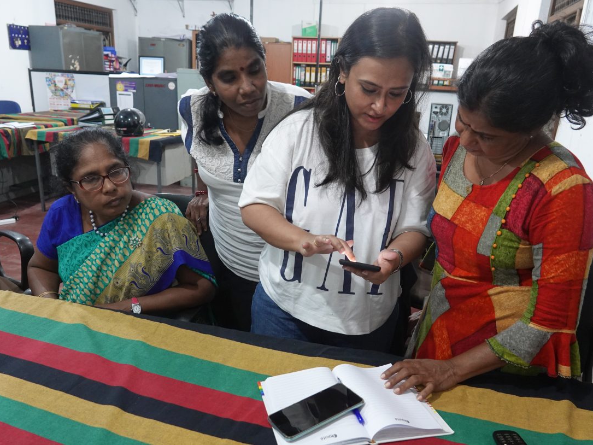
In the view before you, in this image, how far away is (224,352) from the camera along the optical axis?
105 centimetres

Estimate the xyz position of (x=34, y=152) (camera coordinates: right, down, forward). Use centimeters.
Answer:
(-254, -68, 433)

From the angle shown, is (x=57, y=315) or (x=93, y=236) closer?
(x=57, y=315)

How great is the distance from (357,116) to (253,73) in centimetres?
46

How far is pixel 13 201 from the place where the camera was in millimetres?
4747

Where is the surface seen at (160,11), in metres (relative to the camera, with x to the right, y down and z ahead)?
(-2.71, -4.22, 8.91)

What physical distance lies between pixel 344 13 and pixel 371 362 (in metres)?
7.93

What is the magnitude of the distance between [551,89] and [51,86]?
5.99 metres

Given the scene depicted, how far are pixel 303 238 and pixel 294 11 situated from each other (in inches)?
319

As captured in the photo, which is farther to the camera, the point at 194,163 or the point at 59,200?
the point at 194,163

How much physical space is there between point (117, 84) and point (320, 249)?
4661 mm

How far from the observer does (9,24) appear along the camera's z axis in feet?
21.0

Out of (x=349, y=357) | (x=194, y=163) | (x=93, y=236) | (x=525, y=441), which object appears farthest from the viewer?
(x=194, y=163)

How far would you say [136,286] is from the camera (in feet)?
4.68

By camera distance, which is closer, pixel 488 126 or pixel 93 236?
pixel 488 126

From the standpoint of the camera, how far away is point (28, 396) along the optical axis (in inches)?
35.7

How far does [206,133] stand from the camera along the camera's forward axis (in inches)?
57.7

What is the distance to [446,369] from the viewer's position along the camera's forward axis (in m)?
0.96

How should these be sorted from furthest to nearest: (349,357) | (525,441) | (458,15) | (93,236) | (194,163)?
(458,15)
(194,163)
(93,236)
(349,357)
(525,441)

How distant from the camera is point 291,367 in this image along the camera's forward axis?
3.31ft

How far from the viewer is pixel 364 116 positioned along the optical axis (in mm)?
1032

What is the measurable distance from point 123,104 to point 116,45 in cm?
457

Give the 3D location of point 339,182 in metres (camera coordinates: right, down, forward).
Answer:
(0.10, -0.09, 1.06)
